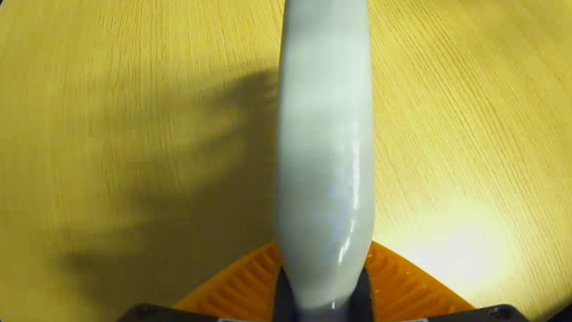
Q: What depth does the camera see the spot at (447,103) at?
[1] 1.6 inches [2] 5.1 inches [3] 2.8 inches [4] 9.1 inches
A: 4
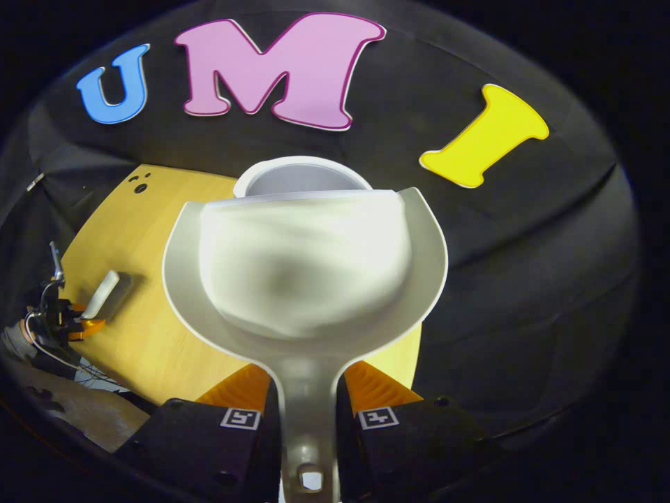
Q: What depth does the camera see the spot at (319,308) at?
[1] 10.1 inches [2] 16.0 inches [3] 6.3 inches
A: 3
